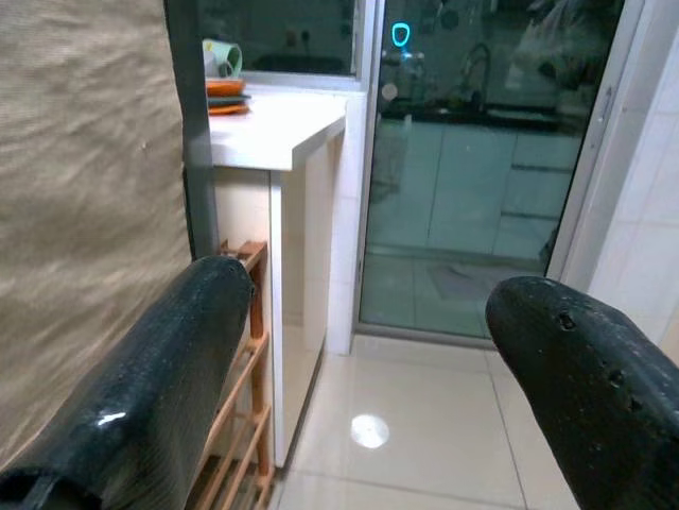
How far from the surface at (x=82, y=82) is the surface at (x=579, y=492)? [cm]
34.9 cm
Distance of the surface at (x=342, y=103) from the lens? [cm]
100.4 cm
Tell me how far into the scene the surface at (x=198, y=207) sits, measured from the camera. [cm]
48.1 cm
